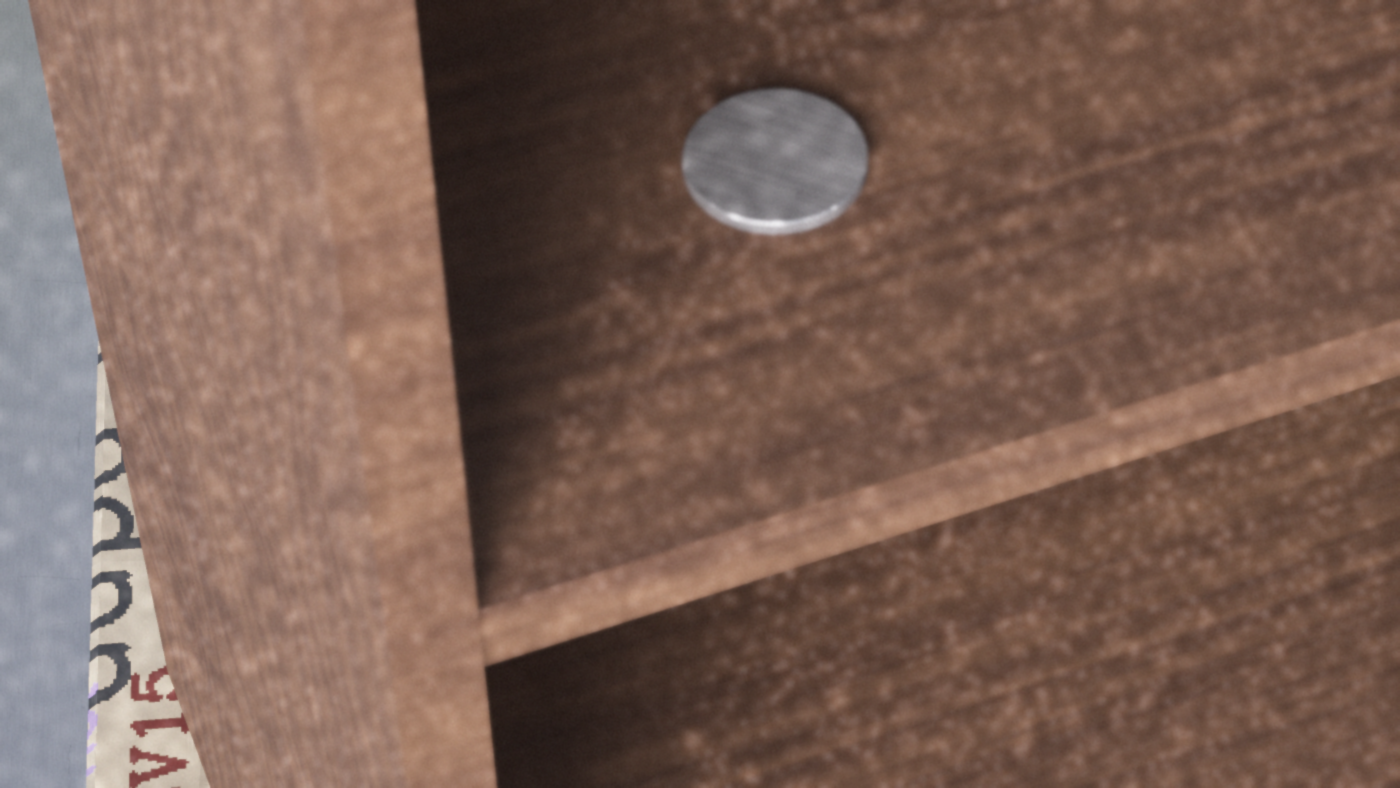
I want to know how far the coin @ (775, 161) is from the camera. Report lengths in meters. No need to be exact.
It's 0.50 meters away.
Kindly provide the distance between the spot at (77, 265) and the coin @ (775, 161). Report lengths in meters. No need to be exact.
Around 1.44 meters.
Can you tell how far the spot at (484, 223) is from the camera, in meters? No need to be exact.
Looks like 0.50 meters.
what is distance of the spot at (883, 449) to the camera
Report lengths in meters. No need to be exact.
The spot at (883, 449) sits about 0.47 meters away.
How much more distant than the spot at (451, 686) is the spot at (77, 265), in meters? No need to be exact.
That's about 1.44 meters.
